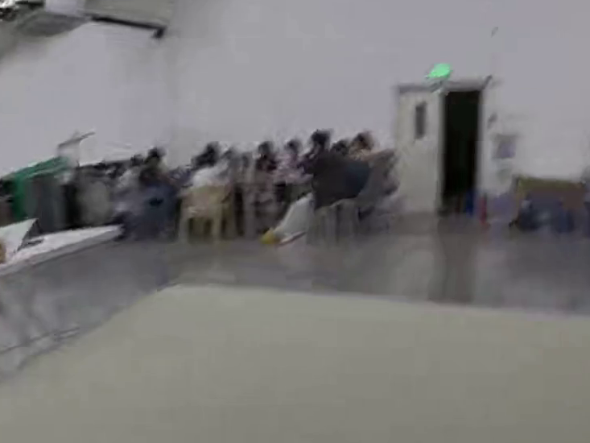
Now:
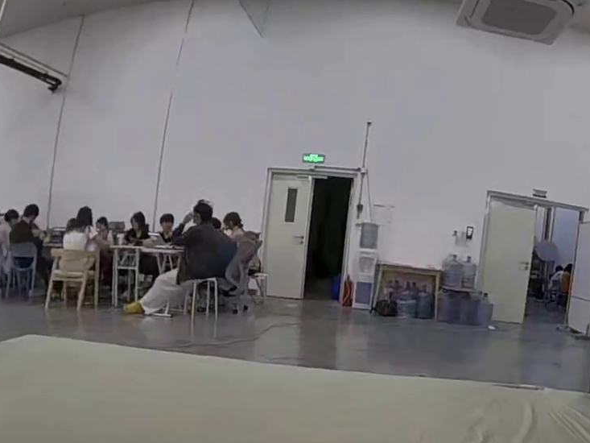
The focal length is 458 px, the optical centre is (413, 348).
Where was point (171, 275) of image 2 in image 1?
[305, 201]
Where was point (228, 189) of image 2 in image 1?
[354, 111]
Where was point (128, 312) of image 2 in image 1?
[265, 241]
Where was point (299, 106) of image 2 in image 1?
[417, 20]
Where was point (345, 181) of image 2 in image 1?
[473, 94]
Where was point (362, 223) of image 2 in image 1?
[496, 134]
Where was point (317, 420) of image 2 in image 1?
[490, 375]
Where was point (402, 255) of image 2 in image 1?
[540, 166]
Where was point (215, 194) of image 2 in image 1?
[336, 121]
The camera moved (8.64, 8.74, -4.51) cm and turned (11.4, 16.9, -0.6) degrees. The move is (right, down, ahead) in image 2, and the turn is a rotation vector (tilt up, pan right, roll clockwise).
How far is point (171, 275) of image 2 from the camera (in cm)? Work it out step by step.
In image 1: (305, 201)
Lens distortion: too large to triangulate
Estimated depth ≈ 444.9 cm
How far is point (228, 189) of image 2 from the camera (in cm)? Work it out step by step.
In image 1: (354, 111)
Lens distortion: too large to triangulate
Estimated depth ≈ 685.0 cm
